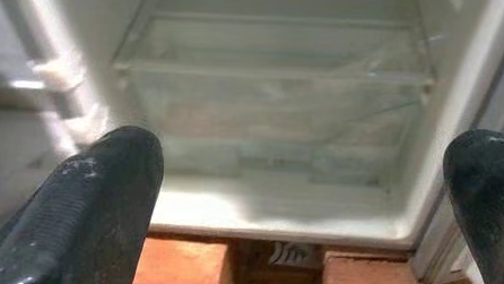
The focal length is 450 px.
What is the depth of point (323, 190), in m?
0.681
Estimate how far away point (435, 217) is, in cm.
53.5
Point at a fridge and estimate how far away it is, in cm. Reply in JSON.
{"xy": [144, 10], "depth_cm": 61.4}
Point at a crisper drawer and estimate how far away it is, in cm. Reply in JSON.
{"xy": [337, 131], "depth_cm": 61.6}
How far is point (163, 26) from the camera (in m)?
0.643
